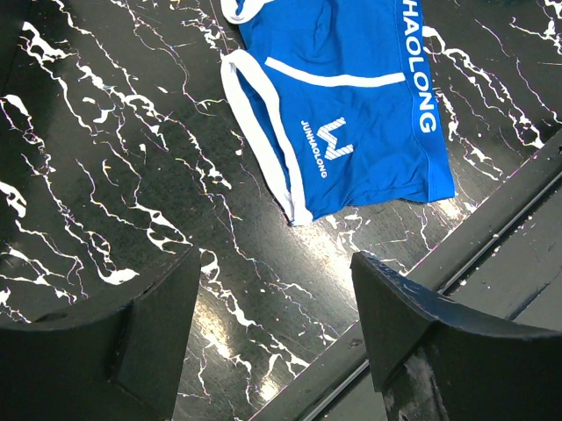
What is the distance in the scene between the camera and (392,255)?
33.3 cm

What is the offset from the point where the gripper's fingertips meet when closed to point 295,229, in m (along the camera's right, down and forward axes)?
(0.014, -0.004, 0.178)

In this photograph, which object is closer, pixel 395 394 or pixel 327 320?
pixel 395 394

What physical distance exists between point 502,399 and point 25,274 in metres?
0.36

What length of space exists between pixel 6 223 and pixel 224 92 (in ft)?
0.76

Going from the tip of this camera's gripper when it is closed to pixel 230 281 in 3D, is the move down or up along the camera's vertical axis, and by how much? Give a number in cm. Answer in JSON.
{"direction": "down", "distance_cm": 4.4}

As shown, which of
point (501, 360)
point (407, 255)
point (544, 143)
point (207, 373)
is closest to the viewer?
point (501, 360)

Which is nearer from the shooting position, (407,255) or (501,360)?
(501,360)

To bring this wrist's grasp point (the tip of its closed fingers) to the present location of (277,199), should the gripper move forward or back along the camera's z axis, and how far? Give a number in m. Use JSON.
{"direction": "forward", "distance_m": 0.178}

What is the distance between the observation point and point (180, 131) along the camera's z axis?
12.82 inches

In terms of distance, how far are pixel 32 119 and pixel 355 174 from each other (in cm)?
30.5

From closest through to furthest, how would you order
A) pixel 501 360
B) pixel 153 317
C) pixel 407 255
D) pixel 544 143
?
pixel 501 360, pixel 153 317, pixel 407 255, pixel 544 143

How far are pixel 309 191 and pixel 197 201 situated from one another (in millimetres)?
106

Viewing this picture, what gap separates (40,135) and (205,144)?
0.499 ft

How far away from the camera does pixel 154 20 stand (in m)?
0.33

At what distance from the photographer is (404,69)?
34.3cm

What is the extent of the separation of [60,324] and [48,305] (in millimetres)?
297

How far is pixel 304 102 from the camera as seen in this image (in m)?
0.33

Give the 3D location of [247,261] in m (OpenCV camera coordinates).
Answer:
(-0.033, 0.045, 0.320)

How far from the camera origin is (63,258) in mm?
307

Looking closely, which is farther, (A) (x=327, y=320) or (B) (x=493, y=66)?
(B) (x=493, y=66)

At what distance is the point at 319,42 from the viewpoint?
13.24 inches

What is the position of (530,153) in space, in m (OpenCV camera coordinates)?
(0.261, -0.063, 0.355)

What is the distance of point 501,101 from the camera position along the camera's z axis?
357 mm

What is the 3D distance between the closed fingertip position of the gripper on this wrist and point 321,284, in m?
0.19

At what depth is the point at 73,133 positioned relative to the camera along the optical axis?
1.040 ft

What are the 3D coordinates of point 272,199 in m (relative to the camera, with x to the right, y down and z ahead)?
(-0.009, -0.013, 0.327)
